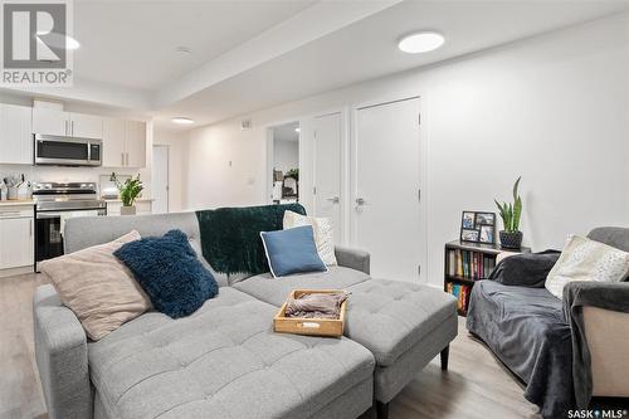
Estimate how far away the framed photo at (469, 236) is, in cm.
295.7
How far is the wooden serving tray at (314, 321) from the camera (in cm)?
137.2
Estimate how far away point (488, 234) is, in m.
2.873
